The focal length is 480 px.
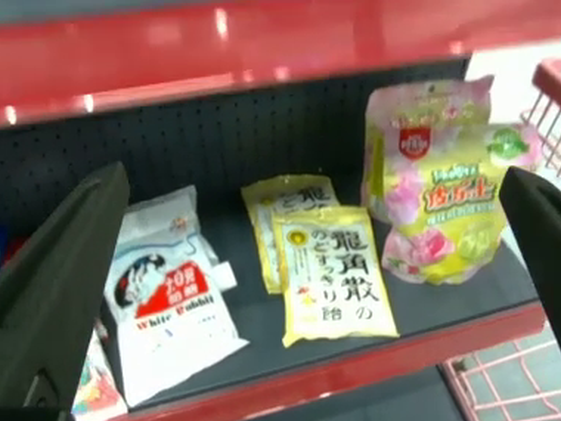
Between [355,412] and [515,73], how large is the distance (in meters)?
0.63

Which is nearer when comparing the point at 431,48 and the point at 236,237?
the point at 431,48

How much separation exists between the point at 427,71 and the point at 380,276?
0.29 m

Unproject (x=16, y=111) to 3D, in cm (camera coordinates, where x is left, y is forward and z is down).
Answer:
(11.7, 21.4, -4.4)

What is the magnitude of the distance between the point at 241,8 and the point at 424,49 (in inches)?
3.85

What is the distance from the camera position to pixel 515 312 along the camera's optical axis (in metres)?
0.59

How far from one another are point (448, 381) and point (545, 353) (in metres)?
0.22

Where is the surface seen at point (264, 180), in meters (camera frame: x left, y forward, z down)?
(0.023, 0.715, -0.043)

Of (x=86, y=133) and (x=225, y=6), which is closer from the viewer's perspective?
(x=225, y=6)

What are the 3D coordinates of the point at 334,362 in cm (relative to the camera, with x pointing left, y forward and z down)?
(-6.0, 54.3, 17.0)

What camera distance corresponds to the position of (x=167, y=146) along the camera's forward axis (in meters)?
0.63

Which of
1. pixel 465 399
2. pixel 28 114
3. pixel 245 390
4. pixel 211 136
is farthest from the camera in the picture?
pixel 465 399

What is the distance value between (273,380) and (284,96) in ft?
1.15

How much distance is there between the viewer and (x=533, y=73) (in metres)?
0.59

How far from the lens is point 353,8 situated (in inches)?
9.31

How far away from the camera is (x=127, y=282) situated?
549 millimetres

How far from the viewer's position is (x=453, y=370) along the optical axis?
930 millimetres

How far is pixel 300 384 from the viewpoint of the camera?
0.54m

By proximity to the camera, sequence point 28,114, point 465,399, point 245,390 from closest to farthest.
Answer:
1. point 28,114
2. point 245,390
3. point 465,399

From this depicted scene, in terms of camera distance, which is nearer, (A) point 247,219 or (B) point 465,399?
(A) point 247,219

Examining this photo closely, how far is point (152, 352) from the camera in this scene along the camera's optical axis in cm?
51.9

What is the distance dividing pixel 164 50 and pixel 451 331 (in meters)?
0.48

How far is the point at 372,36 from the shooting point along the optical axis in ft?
0.80
